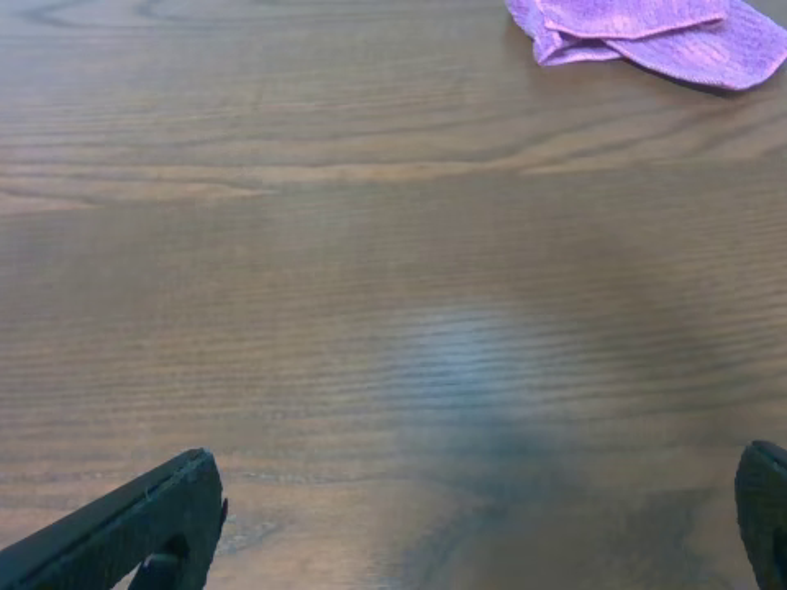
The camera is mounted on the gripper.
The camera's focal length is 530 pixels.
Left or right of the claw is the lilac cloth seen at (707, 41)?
The answer is right.
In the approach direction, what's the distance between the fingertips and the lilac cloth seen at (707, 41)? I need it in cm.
That'd be 32.6 centimetres.
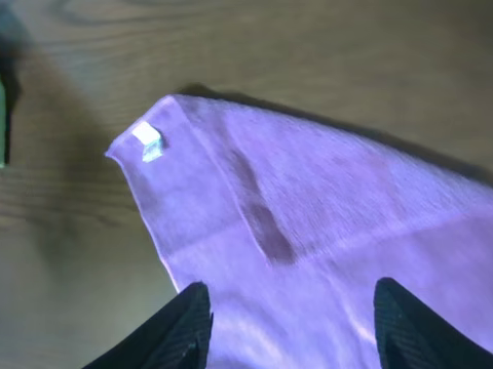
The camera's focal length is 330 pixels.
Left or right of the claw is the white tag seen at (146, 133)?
The answer is left.
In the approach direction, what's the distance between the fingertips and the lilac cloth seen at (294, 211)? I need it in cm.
That'd be 17.4 centimetres.
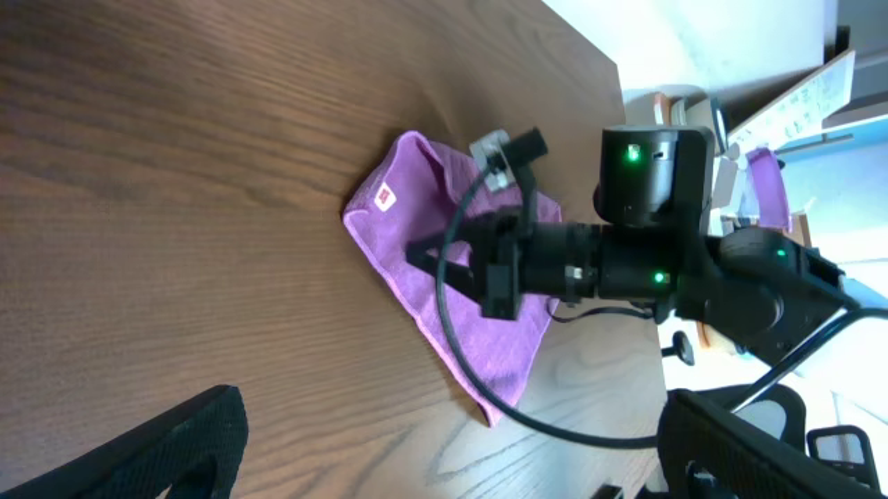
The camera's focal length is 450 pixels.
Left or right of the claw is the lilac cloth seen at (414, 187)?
The answer is left.
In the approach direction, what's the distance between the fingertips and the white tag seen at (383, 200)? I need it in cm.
That'd be 28.5 centimetres.
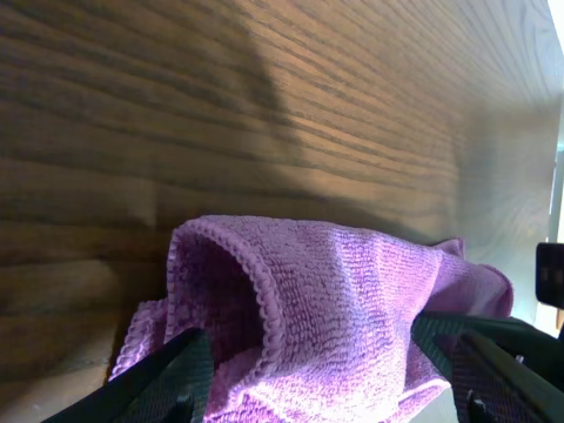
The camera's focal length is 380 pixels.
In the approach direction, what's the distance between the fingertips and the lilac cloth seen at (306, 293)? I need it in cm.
That'd be 1.4 centimetres.
